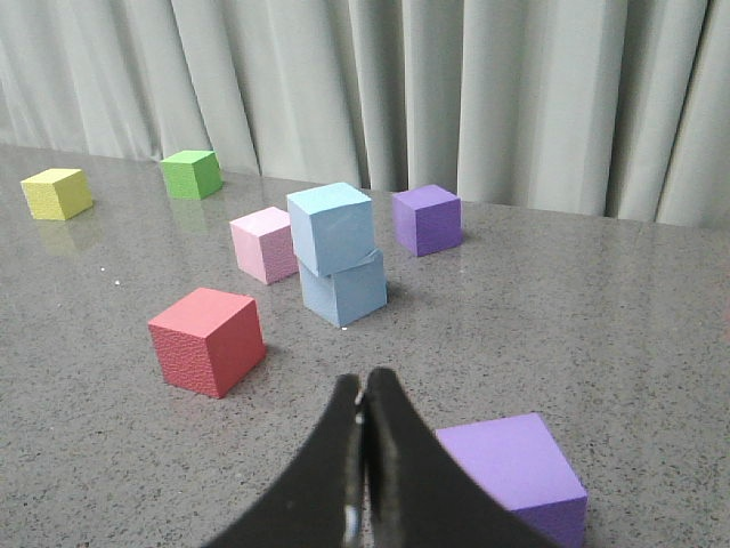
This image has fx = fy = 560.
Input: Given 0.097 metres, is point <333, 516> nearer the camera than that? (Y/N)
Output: Y
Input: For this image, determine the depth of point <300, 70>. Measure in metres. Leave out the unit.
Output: 0.841
